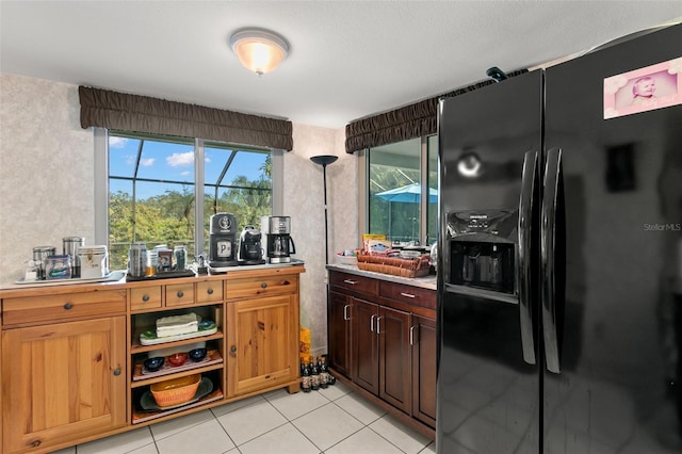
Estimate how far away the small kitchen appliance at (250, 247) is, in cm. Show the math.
Edges: (251, 225), (251, 264)
Physical size ≈ 31.2 cm
Apparent size = 264 - 225 = 39 px
Focal length ≈ 340 px
Distance from the camera = focal length × physical size / apparent size = 340 × 31.2 / 39 = 272.0 cm
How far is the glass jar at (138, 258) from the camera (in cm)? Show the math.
Edges: (139, 242), (136, 278)
Physical size ≈ 23.5 cm
Apparent size = √((139 - 136)² + (278 - 242)²) = 36 px
Distance from the camera = focal length × physical size / apparent size = 340 × 23.5 / 36 = 221.9 cm
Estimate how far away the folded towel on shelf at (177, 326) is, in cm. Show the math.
Edges: (156, 328), (198, 322)
Physical size ≈ 29.6 cm
Apparent size = √((198 - 156)² + (328 - 322)²) = 42 px
Distance from the camera = focal length × physical size / apparent size = 340 × 29.6 / 42 = 239.6 cm
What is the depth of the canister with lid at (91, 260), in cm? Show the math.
Edges: (93, 245), (93, 279)
Physical size ≈ 20.8 cm
Apparent size = 279 - 245 = 34 px
Distance from the camera = focal length × physical size / apparent size = 340 × 20.8 / 34 = 208.0 cm
